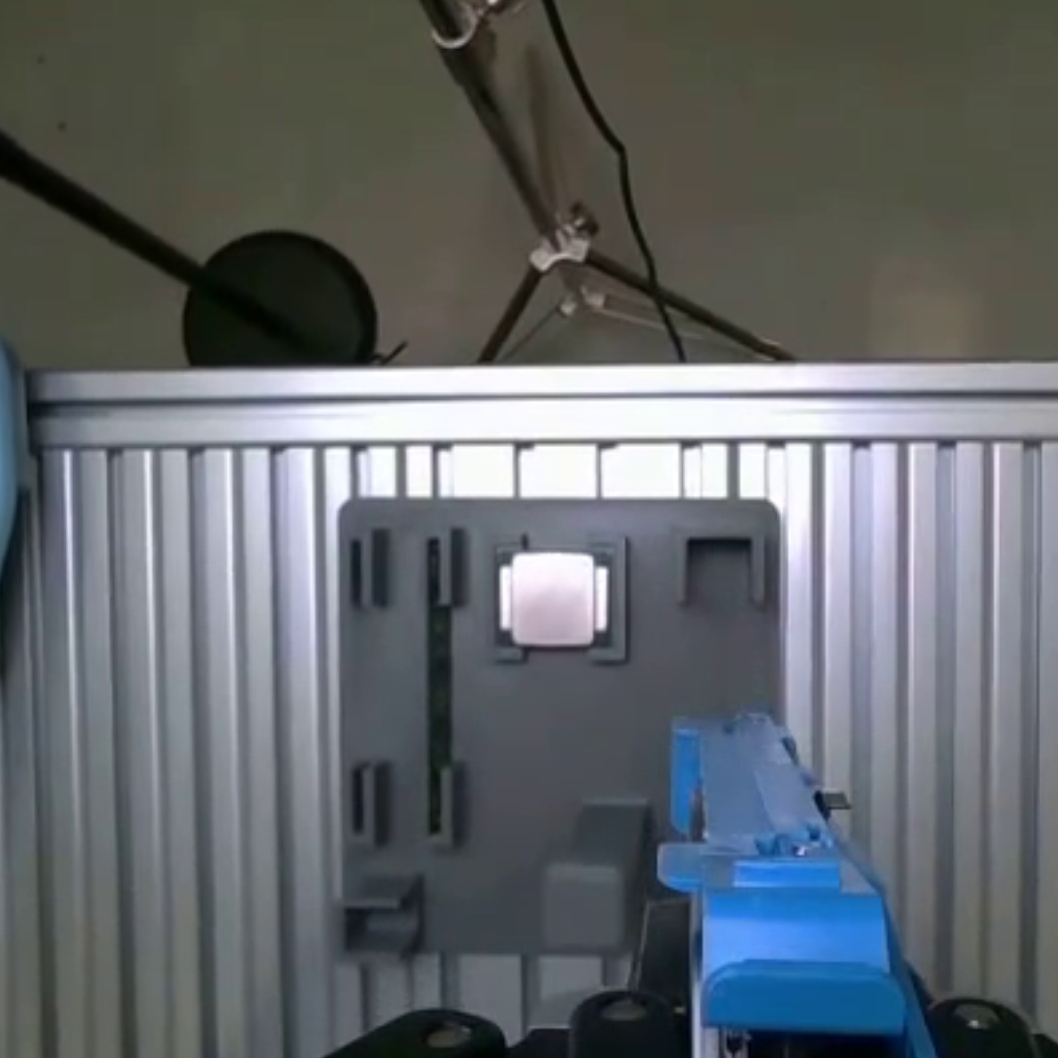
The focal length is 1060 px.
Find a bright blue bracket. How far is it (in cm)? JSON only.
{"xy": [794, 952], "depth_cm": 11.5}
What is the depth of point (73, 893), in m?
0.50
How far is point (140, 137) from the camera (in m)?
1.29
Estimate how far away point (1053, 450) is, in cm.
49.6
